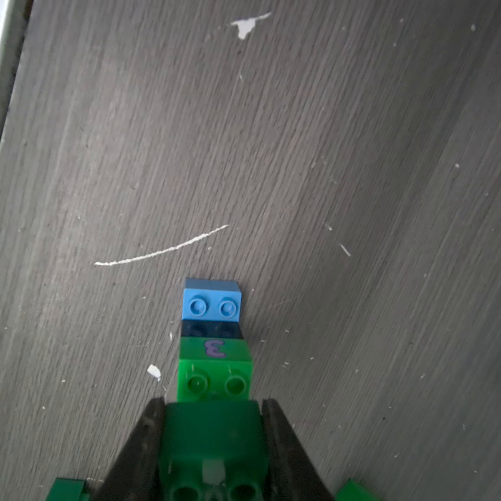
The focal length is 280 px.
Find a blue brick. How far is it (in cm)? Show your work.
Position in the image: (212, 298)
Endpoints: (183, 298), (240, 302)
Apparent span = sqrt((240 - 183)^2 + (302 - 298)^2) = 57 px
Actual span: about 3.1 cm
Distance from the camera = focal length * actual span / apparent span = 280 * 3.1 / 57 = 15.2 cm
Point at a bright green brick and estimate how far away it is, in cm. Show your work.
Position in the image: (215, 364)
Endpoints: (178, 368), (252, 372)
Apparent span = sqrt((252 - 178)^2 + (372 - 368)^2) = 74 px
Actual span: about 3.0 cm
Distance from the camera = focal length * actual span / apparent span = 280 * 3.0 / 74 = 11.4 cm
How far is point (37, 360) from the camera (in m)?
0.171
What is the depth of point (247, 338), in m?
0.179
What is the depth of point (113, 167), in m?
0.154
